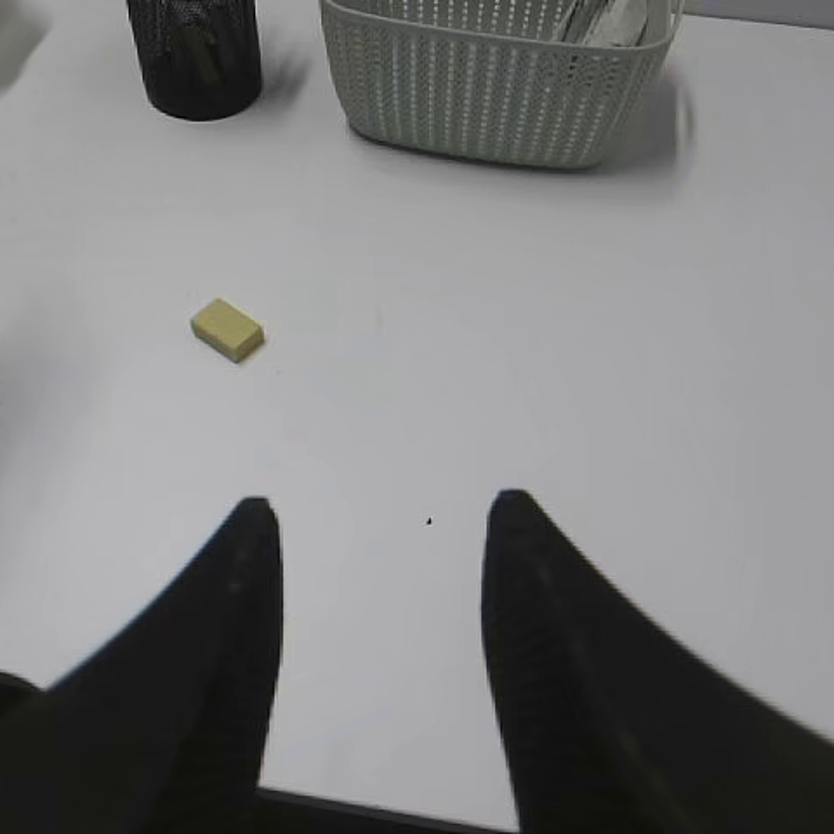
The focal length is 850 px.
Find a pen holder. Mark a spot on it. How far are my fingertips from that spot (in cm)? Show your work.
Where the fingertips would meet: at (388, 564), depth: about 12.1 cm
Pen holder: at (197, 52), depth: about 50.7 cm
Ahead = object depth - fingertip depth = 50.7 - 12.1 = 38.6 cm
Right of the fingertips: about -11.6 cm
Down from the fingertips: about -22.2 cm
Straight-line distance = sqrt(ahead^2 + right^2 + down^2) = sqrt(38.6^2 + (-11.6)^2 + (-22.2)^2) = 46.0 cm
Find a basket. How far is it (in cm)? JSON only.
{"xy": [497, 79], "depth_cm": 45.4}
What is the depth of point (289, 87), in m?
0.556
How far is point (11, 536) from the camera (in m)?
0.358
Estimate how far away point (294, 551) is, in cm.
35.5
